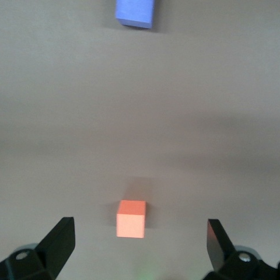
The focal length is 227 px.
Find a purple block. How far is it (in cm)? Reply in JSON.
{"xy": [136, 13], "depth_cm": 37.9}
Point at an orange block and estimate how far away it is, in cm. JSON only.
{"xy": [131, 219], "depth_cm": 51.0}
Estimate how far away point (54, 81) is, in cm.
47.1
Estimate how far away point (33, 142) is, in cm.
51.3
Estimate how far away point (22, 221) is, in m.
0.58
